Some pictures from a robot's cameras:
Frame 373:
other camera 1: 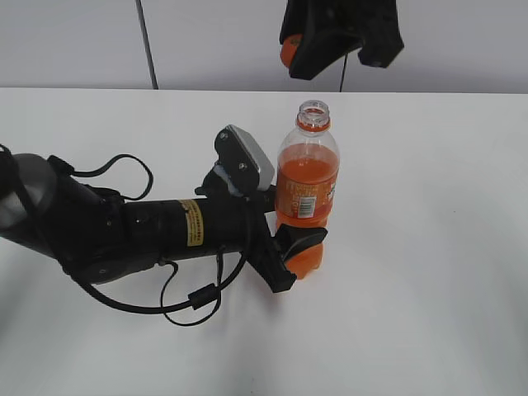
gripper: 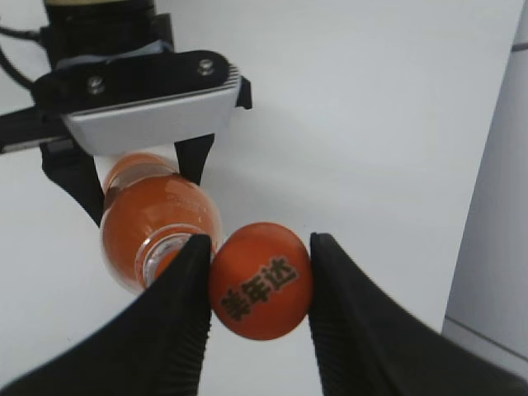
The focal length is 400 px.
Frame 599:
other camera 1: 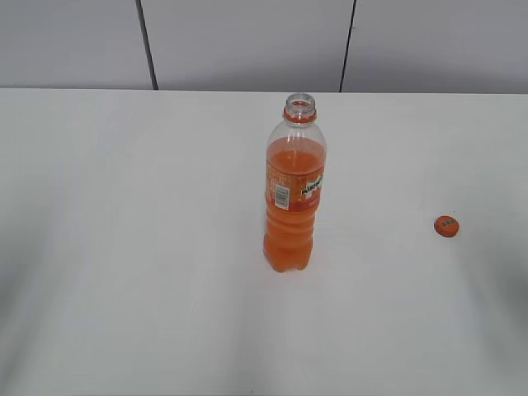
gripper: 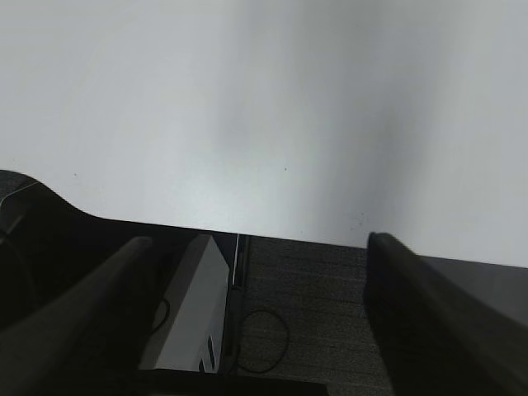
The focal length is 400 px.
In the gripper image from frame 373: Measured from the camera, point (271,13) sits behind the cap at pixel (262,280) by 29 centimetres.
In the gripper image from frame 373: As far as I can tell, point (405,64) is 45 centimetres from the camera.
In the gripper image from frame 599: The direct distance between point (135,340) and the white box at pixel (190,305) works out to 62 centimetres.
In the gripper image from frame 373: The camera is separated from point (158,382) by 6 centimetres.
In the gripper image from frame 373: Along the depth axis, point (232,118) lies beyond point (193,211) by 20 centimetres.
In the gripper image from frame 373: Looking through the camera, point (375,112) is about 44 centimetres away.
